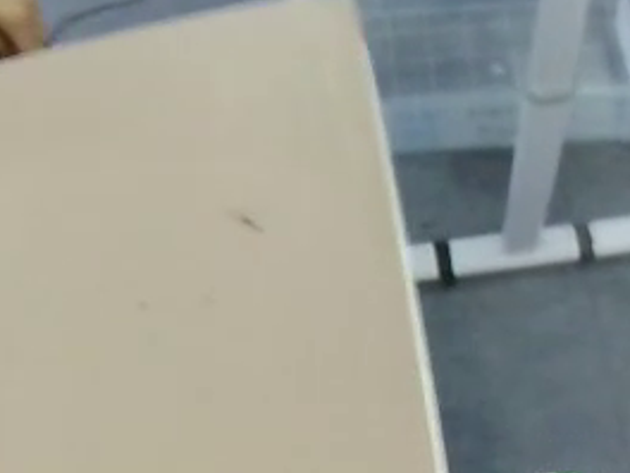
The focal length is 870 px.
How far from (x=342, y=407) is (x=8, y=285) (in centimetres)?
18.6

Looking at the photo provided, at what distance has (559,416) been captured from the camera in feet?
4.34

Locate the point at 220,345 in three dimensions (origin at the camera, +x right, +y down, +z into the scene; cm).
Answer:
(-4.3, 5.0, 39.3)

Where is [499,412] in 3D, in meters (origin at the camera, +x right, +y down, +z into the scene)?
(0.296, 0.275, 1.338)

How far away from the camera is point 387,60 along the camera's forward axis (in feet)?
5.03

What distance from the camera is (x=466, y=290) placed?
1442mm

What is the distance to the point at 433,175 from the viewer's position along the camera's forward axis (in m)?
1.55

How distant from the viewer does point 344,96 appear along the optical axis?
1.501 feet

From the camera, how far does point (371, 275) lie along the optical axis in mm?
399

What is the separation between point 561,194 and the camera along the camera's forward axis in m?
1.51

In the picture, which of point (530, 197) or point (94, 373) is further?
point (530, 197)

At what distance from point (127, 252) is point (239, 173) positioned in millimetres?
70

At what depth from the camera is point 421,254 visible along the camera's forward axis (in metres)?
1.47

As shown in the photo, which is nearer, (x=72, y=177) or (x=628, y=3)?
(x=72, y=177)

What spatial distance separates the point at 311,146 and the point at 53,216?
140mm

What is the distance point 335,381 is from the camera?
0.38 metres

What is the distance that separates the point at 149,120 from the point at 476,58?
1.16 metres

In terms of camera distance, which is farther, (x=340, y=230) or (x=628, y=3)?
(x=628, y=3)

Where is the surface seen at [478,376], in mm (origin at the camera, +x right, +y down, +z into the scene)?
(265, 222, 1368)

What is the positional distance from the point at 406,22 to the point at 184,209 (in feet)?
3.90

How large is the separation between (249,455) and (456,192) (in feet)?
3.96
